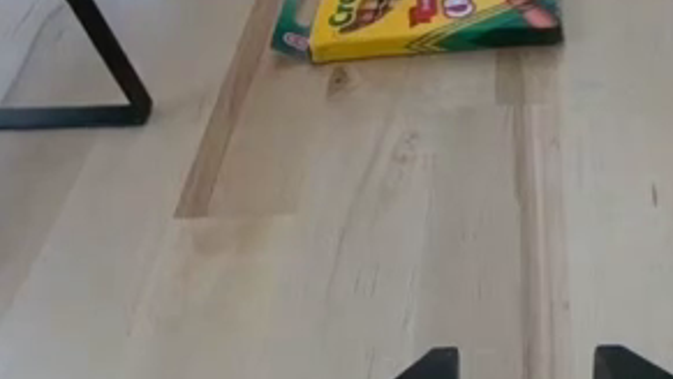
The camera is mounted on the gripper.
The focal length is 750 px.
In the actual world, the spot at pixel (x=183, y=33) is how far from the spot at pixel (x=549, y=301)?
roughly 211 mm

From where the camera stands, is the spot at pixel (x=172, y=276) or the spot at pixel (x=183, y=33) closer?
the spot at pixel (x=172, y=276)

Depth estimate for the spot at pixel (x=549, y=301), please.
roughly 206 mm

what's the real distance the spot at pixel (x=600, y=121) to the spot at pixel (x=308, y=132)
roughly 104 mm

